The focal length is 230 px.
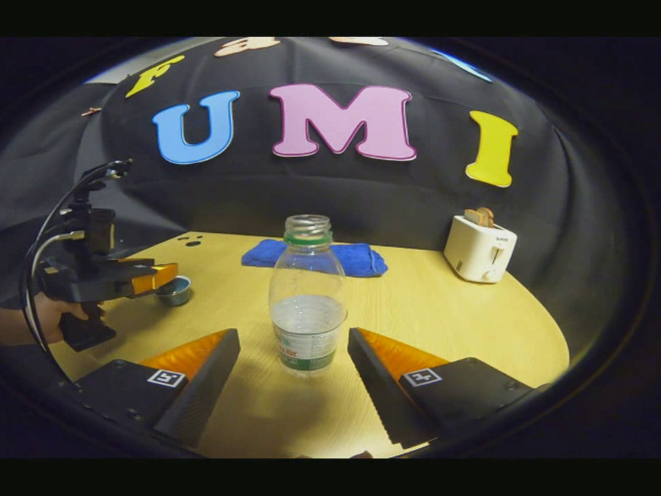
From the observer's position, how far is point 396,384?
0.266 ft

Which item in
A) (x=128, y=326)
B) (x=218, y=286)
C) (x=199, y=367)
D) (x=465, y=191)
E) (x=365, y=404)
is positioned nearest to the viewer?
(x=199, y=367)

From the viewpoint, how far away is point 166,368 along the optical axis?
71 mm

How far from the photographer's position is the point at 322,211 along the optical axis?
2.080 ft

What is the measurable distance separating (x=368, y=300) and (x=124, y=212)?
87.9 centimetres

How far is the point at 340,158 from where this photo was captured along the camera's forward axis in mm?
541

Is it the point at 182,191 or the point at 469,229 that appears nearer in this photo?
the point at 469,229

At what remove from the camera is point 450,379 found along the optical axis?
0.07 m

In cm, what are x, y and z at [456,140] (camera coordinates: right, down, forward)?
(37.6, -34.2, 48.1)

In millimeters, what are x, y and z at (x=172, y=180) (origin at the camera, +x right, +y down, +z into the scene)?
(-523, -272, 568)

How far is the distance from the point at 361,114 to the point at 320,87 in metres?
0.14

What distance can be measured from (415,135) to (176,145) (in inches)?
28.04

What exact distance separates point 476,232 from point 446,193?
0.19 metres

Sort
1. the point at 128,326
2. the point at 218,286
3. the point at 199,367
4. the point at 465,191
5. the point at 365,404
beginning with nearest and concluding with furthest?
the point at 199,367 → the point at 365,404 → the point at 128,326 → the point at 218,286 → the point at 465,191

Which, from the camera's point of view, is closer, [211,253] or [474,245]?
[474,245]

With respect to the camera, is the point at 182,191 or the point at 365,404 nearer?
the point at 365,404

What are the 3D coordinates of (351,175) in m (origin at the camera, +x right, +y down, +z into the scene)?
(0.062, -0.223, 0.566)

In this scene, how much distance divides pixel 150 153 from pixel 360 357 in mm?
866

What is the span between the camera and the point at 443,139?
1.595ft

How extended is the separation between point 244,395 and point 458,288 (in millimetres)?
487

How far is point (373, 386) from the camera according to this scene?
0.10 metres

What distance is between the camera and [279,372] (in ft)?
0.74

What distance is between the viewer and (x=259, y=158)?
54.6 cm
